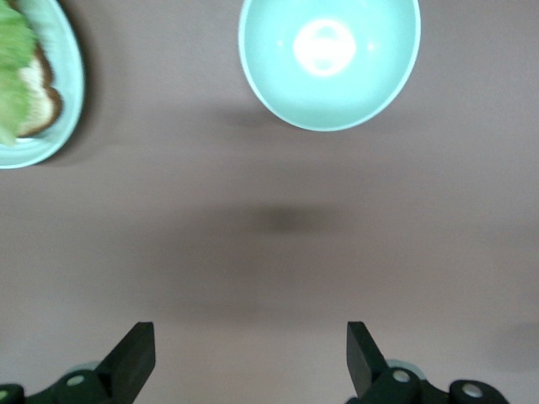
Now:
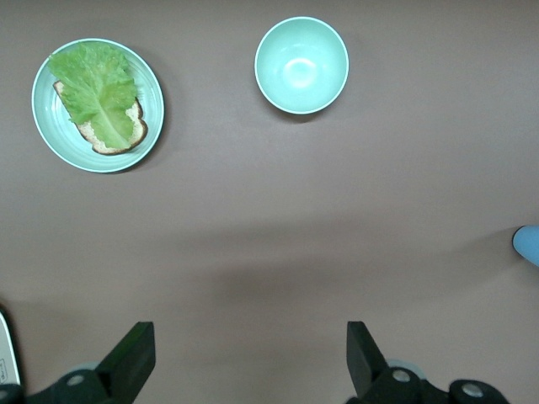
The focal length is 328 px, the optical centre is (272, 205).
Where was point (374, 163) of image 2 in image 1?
[413, 208]
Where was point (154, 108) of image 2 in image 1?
[72, 69]
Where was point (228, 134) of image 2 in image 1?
[194, 130]
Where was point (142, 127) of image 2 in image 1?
[51, 102]
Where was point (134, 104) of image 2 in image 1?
[33, 61]
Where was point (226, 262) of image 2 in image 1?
[178, 301]
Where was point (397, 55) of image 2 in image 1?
[505, 35]
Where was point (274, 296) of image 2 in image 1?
[239, 348]
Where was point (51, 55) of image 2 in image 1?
out of view
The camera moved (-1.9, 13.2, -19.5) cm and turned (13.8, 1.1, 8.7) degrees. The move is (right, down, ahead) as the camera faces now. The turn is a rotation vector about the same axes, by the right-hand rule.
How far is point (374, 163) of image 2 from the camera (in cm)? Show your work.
Match in image 1: (413, 208)
Lens distortion: small
With the camera's turn undone = (413, 208) rotated by (-13.8, -1.1, -8.7) degrees = (414, 266)
Disparity in y = 266 - 163 = 103 px
Pixels from centre = 266 - 205 = 61 px
Depth = (focal length * move down - pixels from centre * move ahead) / disparity = (328 * 13.2 - 61 * (-19.5)) / 103 = (4329.6 - (-1189.5)) / 103 = 5519.1 / 103 = 53.6 cm
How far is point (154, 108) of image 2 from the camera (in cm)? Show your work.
Match in image 1: (72, 69)
Lens distortion: small
With the camera's turn undone = (72, 69) rotated by (-13.8, -1.1, -8.7) degrees = (63, 183)
Disparity in x = 63 - 154 = -91 px
Pixels from centre = 63 - 272 = -209 px
Depth = (focal length * move right - pixels from centre * move ahead) / disparity = (328 * (-1.9) - (-209) * (-19.5)) / (-91) = (-623.2 - 4075.5) / (-91) = -4698.7 / (-91) = 51.6 cm
